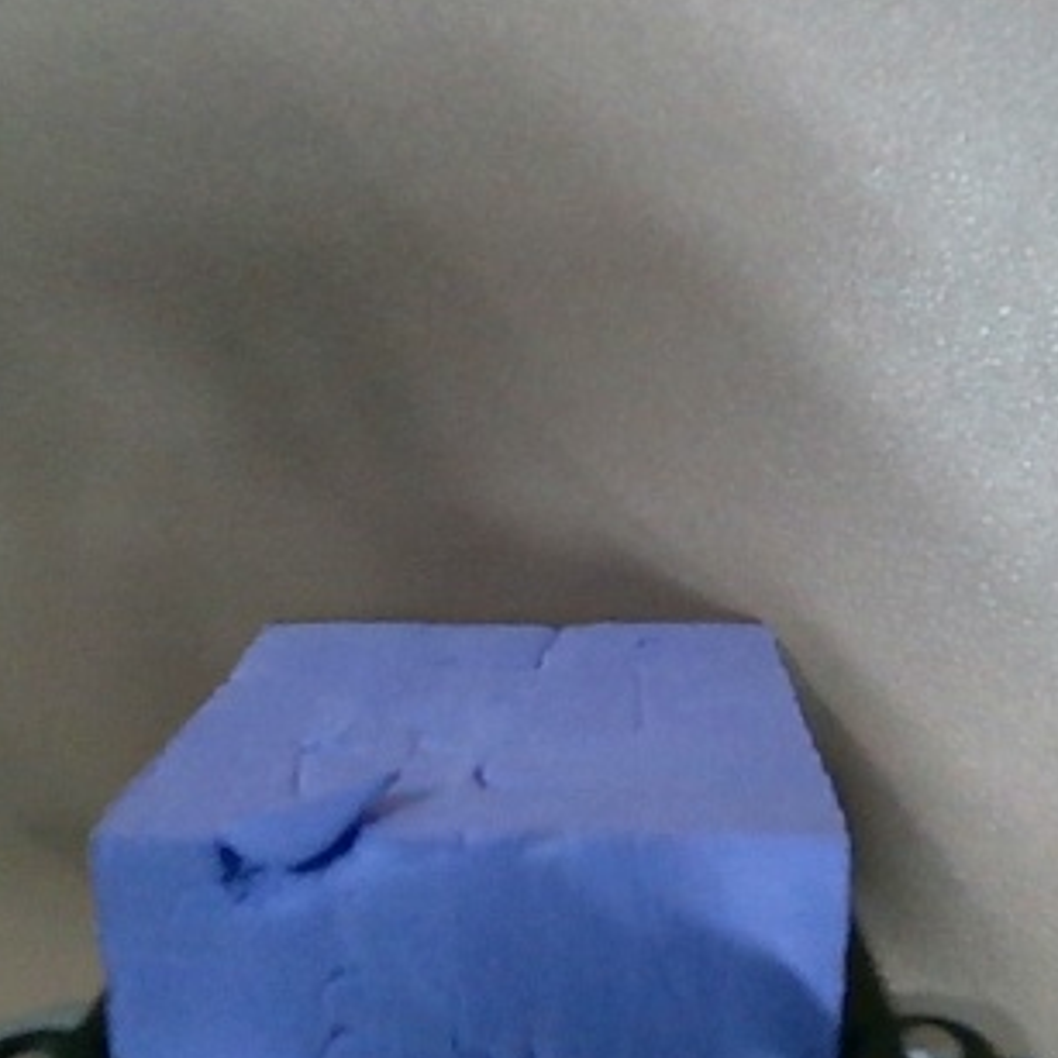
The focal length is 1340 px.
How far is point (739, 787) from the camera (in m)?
0.11
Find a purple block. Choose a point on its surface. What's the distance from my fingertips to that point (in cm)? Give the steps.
Where the fingertips would meet: at (516, 908), depth ≈ 16.4 cm
Purple block: at (477, 908), depth ≈ 10.6 cm
Forward = object depth - fingertip depth = 10.6 - 16.4 = -5.8 cm
Right of the fingertips ≈ 0.1 cm
Down from the fingertips ≈ -2.1 cm
Total distance = √(forward² + right² + down²) = √((-5.8)² + 0.1² + (-2.1)²) = 6.2 cm
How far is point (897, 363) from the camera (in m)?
0.15
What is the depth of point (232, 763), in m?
0.12
